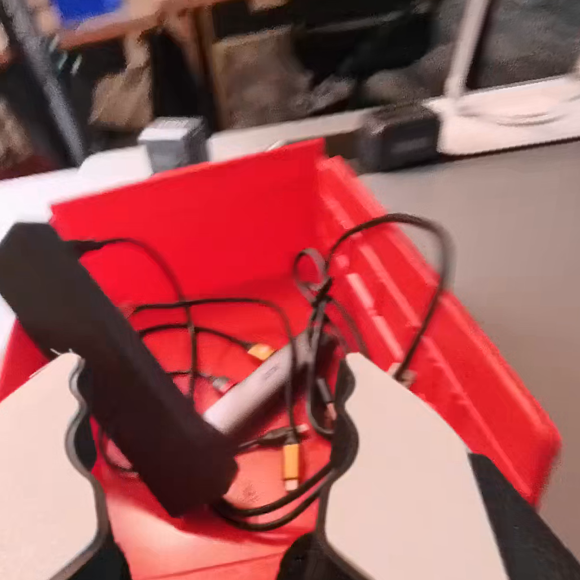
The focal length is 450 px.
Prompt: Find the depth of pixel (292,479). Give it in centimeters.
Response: approx. 24.8 cm

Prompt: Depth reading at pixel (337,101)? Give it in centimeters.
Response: approx. 240.4 cm

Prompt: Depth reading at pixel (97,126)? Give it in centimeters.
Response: approx. 236.5 cm

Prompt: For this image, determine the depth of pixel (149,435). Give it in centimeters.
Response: approx. 21.9 cm

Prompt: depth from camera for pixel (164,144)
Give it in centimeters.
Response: approx. 56.7 cm

